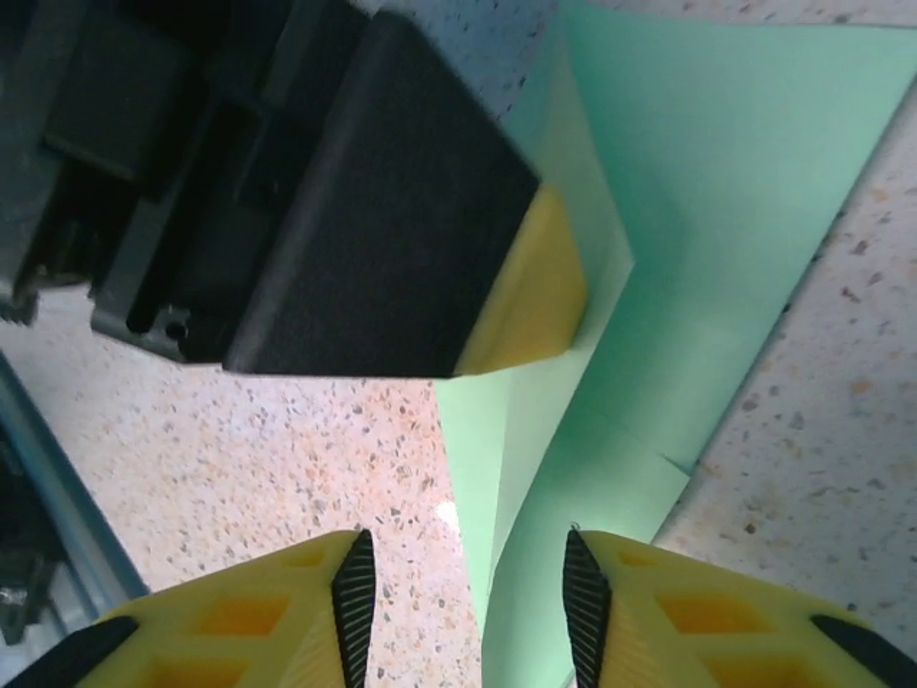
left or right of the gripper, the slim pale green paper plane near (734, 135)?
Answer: right
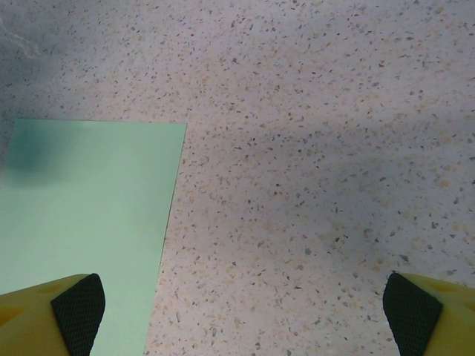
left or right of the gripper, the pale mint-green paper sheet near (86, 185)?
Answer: left
